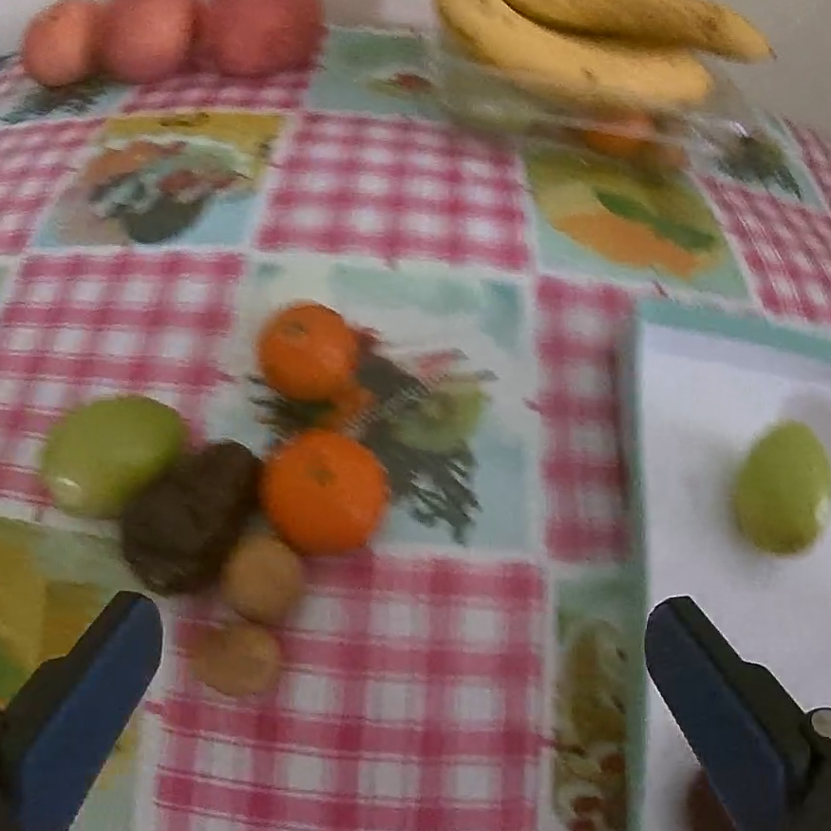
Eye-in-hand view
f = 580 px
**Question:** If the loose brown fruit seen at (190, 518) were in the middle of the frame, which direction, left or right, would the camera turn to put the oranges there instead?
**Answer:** right

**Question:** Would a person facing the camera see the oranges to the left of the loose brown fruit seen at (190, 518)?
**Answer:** yes

